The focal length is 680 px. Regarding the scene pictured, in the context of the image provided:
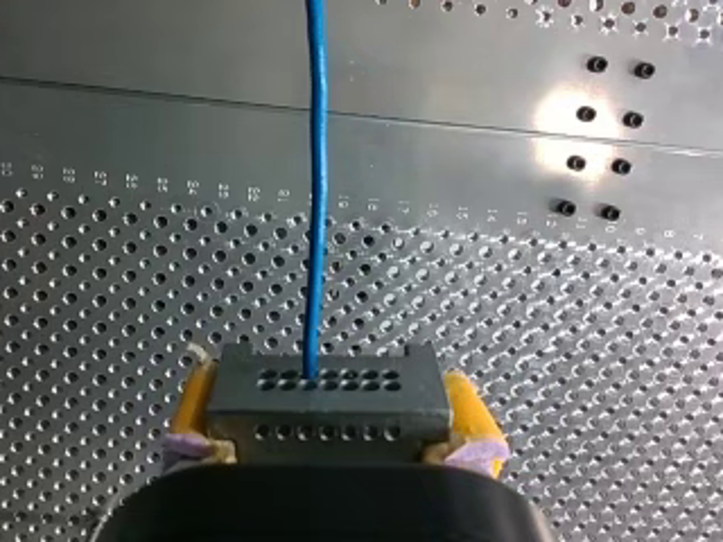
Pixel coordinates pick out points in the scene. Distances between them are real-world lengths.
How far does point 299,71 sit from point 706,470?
41.9 centimetres

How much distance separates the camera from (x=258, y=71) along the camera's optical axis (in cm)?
42.4

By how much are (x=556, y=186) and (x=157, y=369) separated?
0.30 metres

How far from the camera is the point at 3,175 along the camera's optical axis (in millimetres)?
431

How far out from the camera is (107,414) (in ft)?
1.59

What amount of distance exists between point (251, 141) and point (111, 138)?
0.09m

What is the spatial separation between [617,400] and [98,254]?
1.255 feet

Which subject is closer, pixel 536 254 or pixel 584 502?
pixel 536 254

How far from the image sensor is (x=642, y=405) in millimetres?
508

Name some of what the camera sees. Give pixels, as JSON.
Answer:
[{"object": "connector", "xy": [321, 391]}]

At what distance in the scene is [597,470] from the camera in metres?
0.52

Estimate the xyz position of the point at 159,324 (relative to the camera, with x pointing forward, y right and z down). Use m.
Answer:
(0.466, -0.141, 0.037)

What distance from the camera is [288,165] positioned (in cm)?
44.2

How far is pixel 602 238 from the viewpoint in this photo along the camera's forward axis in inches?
18.49

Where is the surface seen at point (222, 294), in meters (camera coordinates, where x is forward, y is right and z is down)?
(0.463, -0.096, 0.016)

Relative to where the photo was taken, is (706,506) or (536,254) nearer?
(536,254)

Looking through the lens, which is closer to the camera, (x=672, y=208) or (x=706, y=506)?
(x=672, y=208)

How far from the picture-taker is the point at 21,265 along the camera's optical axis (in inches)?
17.63
